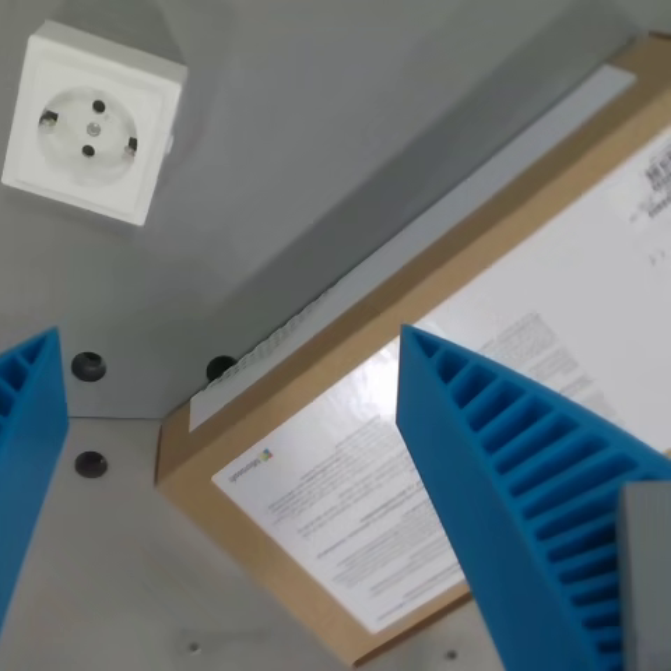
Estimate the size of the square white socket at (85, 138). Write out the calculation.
Real size ≈ 7.0 cm
Endpoints: (66, 202), (115, 43)
Apparent size = sqrt((115 - 66)^2 + (202 - 43)^2) = 166 px
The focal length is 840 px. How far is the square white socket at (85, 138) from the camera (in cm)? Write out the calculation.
Distance = focal length * real size / apparent size = 840 * 7.0 / 166 = 35.4 cm
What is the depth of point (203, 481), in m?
0.399
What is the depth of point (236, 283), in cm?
42.2
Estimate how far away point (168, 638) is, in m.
0.521
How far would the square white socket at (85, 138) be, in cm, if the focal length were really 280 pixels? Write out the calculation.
Distance = focal length * real size / apparent size = 280 * 7.0 / 166 = 11.8 cm
